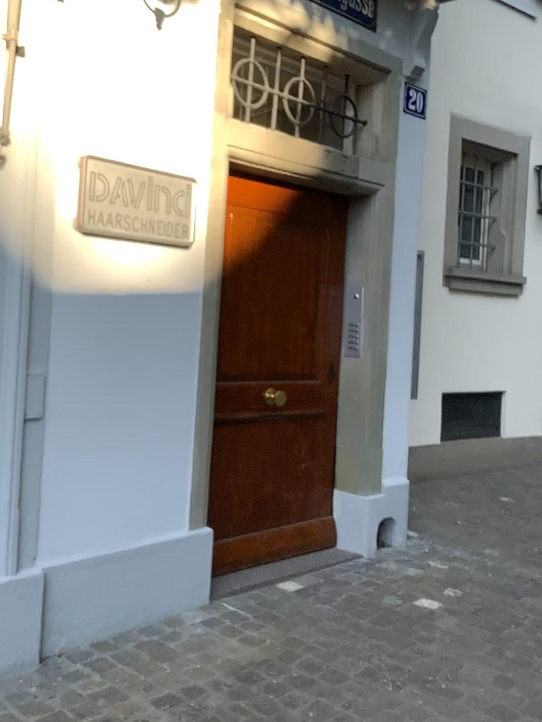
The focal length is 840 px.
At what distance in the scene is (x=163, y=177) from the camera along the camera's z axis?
3.25 m

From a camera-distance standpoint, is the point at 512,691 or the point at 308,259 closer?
the point at 512,691

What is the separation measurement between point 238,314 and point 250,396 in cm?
40

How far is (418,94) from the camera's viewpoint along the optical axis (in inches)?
176

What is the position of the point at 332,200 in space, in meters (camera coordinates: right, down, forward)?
(0.32, -0.83, 4.31)

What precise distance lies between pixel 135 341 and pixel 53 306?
403 millimetres

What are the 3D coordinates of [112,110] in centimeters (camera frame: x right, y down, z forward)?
(-59, -93, 307)

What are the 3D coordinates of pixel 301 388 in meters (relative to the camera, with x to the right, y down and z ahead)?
(0.15, 0.14, 4.28)

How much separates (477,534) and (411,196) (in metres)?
1.82

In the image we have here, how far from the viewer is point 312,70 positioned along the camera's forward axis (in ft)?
13.7

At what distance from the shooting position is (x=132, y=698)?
2.67m

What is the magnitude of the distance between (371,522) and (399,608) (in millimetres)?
931

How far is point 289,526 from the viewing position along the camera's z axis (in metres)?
4.27

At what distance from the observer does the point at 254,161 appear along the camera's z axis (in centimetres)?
383

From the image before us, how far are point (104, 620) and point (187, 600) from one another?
390 millimetres

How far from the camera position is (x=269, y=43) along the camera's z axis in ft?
12.6

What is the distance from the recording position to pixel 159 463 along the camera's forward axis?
3399 mm

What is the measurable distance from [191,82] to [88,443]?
1493 mm

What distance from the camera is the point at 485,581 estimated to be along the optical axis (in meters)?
3.76
